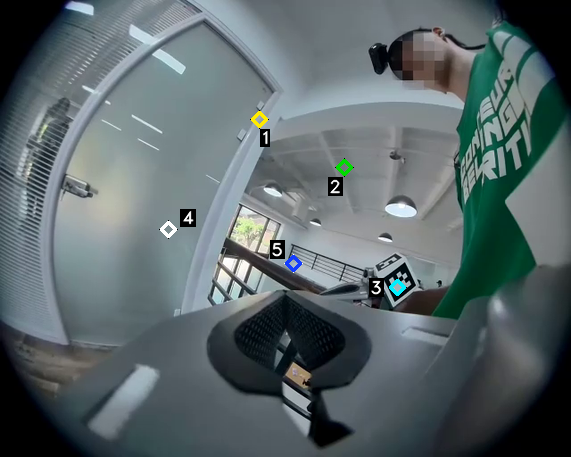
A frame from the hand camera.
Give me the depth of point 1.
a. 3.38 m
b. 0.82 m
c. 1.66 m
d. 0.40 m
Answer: b. 0.82 m
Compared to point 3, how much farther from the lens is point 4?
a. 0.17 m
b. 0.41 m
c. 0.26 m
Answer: b. 0.41 m
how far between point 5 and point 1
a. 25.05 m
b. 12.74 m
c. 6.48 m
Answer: c. 6.48 m
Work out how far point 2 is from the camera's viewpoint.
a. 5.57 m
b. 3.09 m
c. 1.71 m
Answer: b. 3.09 m
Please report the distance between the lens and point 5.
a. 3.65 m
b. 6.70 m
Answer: b. 6.70 m
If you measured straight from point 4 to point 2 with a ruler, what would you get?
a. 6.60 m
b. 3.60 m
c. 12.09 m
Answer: b. 3.60 m
